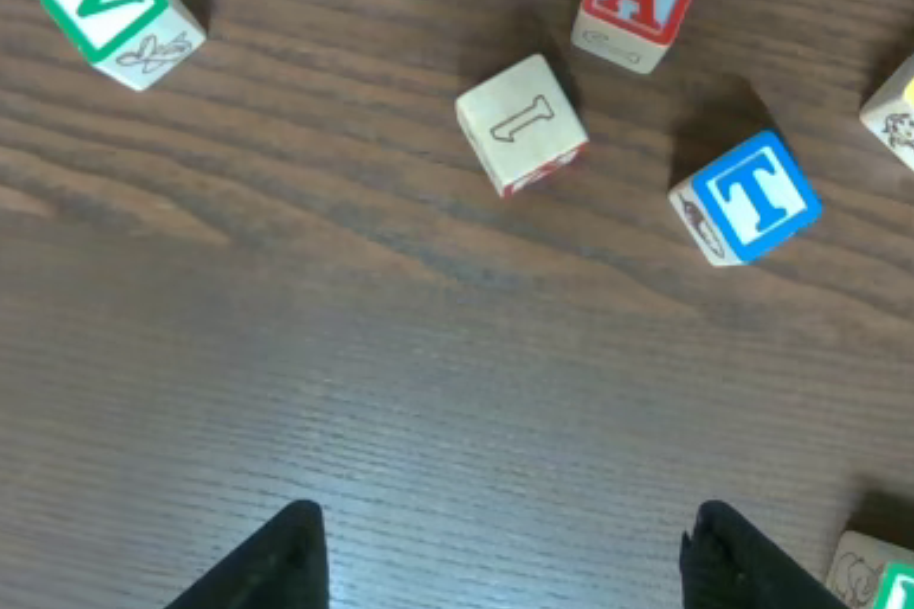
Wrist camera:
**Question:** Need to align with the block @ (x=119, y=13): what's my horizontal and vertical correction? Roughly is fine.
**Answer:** Left by 11 cm, up by 4 cm

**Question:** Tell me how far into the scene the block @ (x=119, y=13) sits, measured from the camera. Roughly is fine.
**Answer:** 23 cm

